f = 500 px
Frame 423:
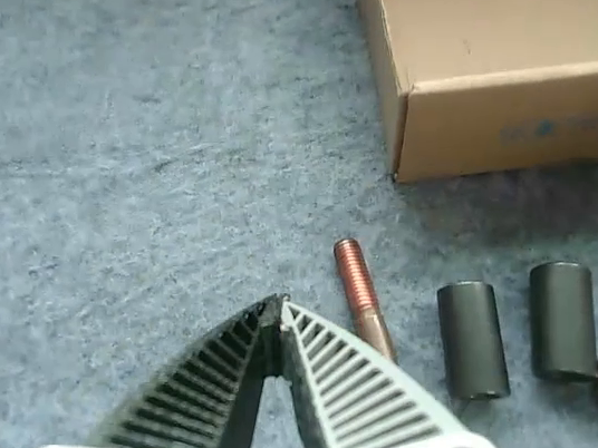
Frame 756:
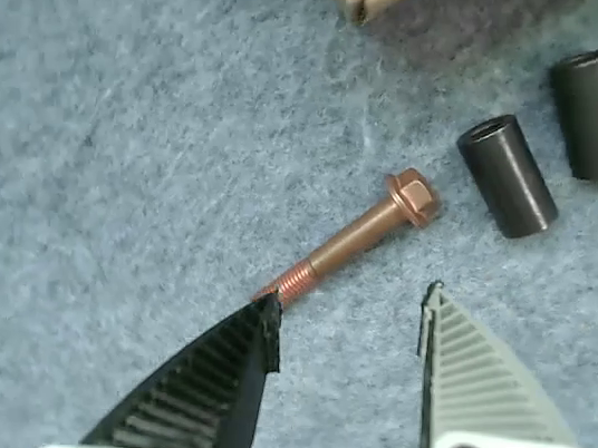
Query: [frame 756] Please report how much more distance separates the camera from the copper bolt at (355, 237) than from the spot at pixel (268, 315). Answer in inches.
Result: Looks like 1.7 in.
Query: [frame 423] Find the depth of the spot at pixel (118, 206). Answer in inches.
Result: 7.9 in, roughly.
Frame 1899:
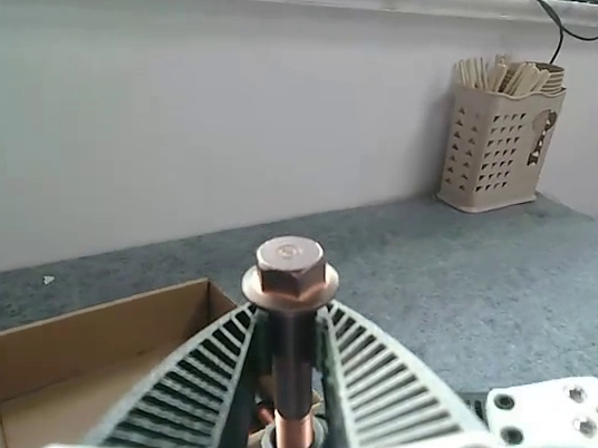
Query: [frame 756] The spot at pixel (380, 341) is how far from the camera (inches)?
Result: I'd estimate 7.2 in.
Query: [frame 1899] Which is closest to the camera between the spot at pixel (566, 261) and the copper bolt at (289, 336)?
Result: The copper bolt at (289, 336) is closest.
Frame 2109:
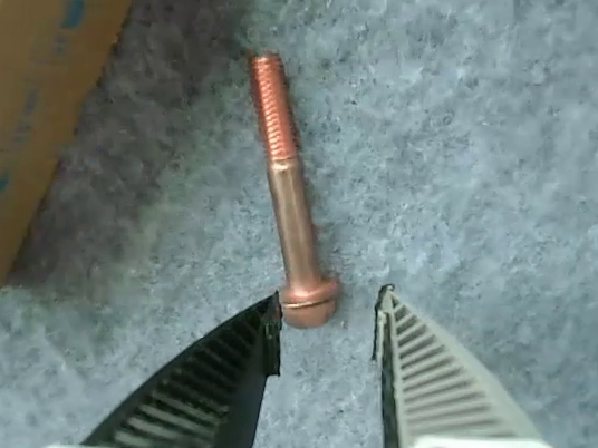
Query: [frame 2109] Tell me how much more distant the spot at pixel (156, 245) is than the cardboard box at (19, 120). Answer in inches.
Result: It's 1.4 in deeper.
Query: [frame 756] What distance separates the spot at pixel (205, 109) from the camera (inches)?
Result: Around 6.4 in.
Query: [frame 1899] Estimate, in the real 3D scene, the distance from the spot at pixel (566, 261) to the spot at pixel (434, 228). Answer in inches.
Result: Roughly 5.8 in in a straight line.
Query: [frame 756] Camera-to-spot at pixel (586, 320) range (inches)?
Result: The camera is 6.8 in from the spot at pixel (586, 320).
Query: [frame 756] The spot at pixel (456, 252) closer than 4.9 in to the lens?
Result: no
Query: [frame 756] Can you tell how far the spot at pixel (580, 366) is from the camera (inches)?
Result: It's roughly 7.0 in from the lens.
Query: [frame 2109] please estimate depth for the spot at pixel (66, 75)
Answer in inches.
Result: 5.0 in.
